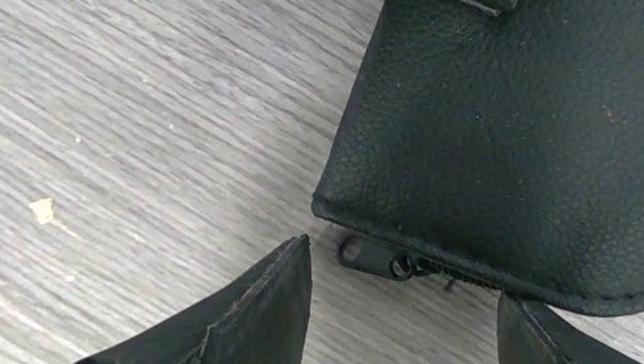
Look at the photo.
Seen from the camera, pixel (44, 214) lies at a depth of 17.3 centimeters.
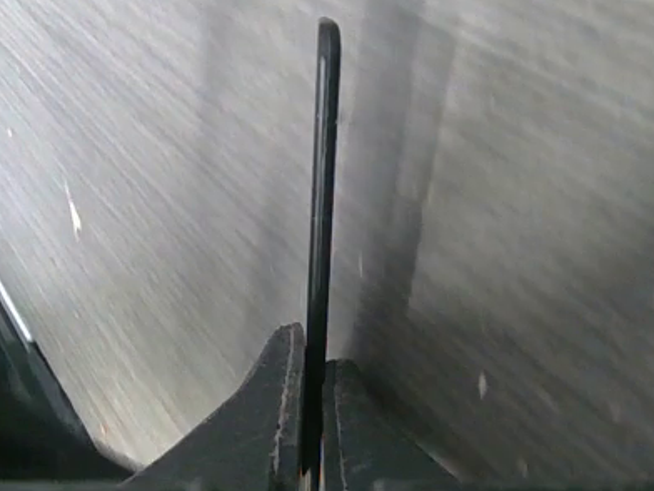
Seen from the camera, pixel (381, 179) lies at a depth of 13.3 centimeters.
